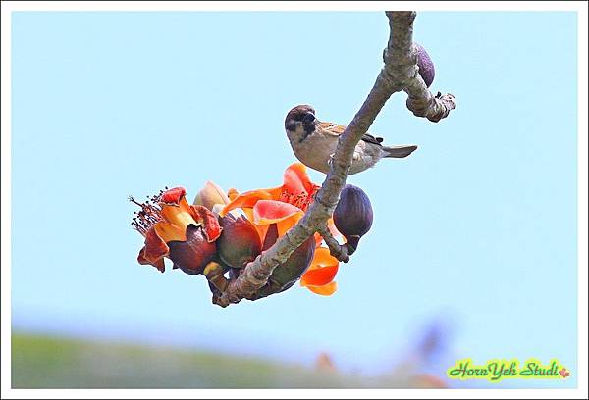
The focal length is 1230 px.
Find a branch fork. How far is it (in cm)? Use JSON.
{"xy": [343, 158], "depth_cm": 107.6}
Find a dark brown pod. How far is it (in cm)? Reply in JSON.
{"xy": [353, 215], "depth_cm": 115.6}
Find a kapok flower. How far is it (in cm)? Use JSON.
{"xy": [285, 219], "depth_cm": 114.7}
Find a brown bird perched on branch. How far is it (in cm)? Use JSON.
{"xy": [326, 141], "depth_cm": 154.1}
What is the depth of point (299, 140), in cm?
152.8
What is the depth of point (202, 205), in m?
1.25
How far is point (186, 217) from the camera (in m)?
1.19
